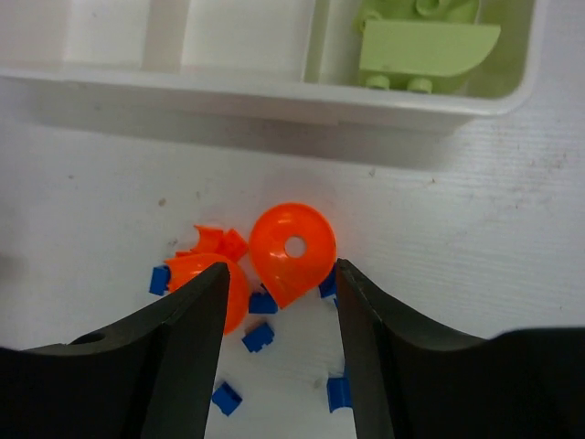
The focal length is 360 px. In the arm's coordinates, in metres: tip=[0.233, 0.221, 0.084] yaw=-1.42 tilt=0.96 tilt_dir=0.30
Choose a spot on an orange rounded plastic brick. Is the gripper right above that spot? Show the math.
Orange rounded plastic brick: at (287, 276)
Where the gripper would land: (303, 263)
Gap right in the picture ≈ -0.009 m
Gap up in the picture ≈ -0.008 m
Picture right, in the arm's axes = (cos(yaw), sin(yaw)) = (cos(-1.42), sin(-1.42)) = (0.150, -0.989)
Picture up, in the arm's axes = (-sin(yaw), cos(yaw)) = (0.989, 0.150)
Move = gap right × picture right + gap up × picture up = -0.009 × (0.150, -0.989) + (-0.008) × (0.989, 0.150) = (-0.009, 0.008) m
Goal = tip + move = (0.233, 0.221) + (-0.009, 0.008) = (0.224, 0.229) m
Length of the move = √((-0.009)² + 0.008²) = 0.012 m
Lined up (within 0.02 m)? 0.012 < 0.02, so yes
